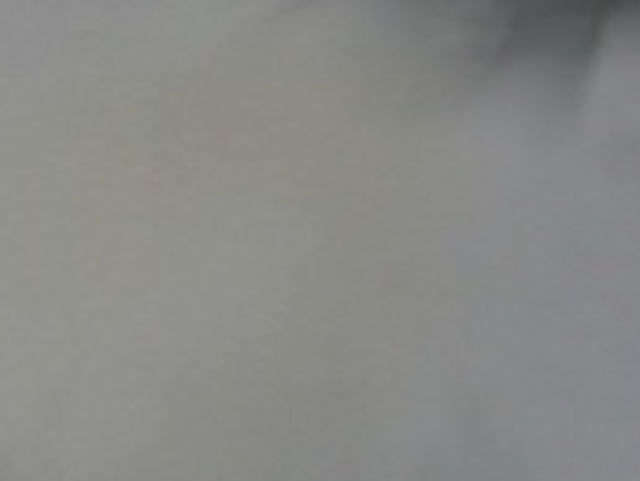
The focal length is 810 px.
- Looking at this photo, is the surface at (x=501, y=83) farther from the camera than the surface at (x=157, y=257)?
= yes
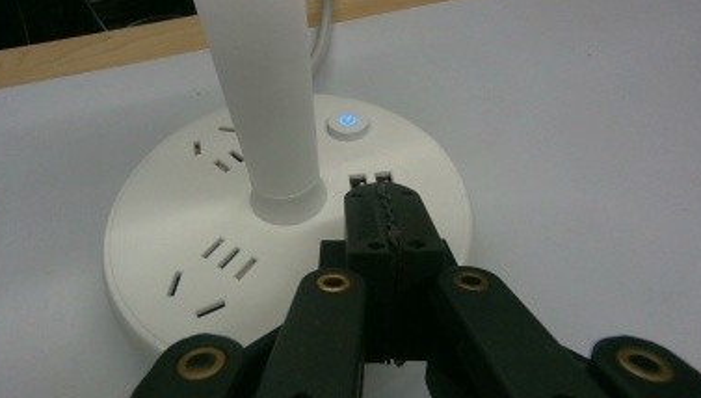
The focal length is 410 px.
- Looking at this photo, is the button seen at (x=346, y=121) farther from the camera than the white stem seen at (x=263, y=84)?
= yes
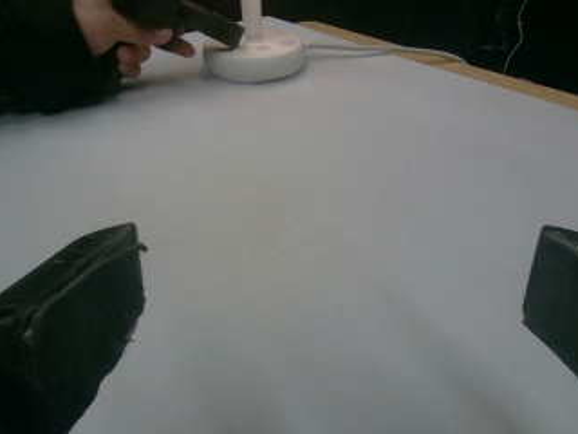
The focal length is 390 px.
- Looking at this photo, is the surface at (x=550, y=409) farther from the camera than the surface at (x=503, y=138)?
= no
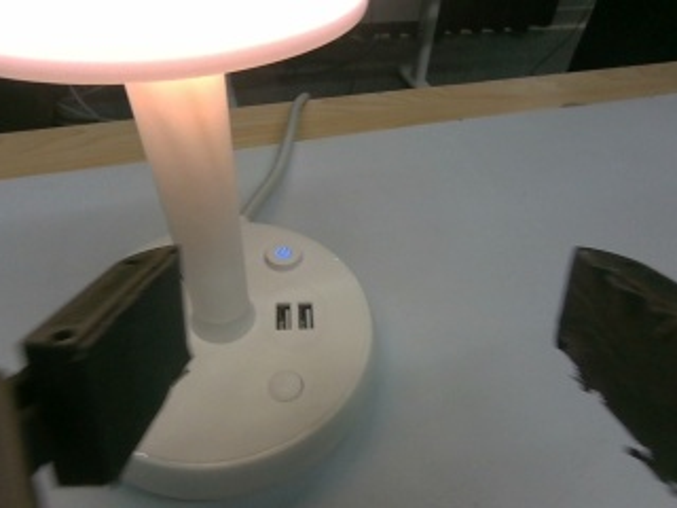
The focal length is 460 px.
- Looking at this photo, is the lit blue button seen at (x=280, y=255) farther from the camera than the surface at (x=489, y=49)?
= no
